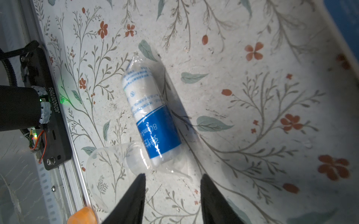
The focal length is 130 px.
What vertical correction in the tool frame aligns the tool tip with the wrapped blue-labelled roll at (148, 108), in centimeters? No need to be exact. Don't use digits. Up by four centimetres
Where is the wrapped blue-labelled roll at (148, 108) left-right relative to the gripper fingers, and how far, in centimeters? No need to be exact. Don't use digits. Left by two centimetres
Teleop check — nudging the hand 8 centimetres forward, would it still be short of the wrapped blue-labelled roll at (148, 108)? Write 1 for yes and 0 for no. 0
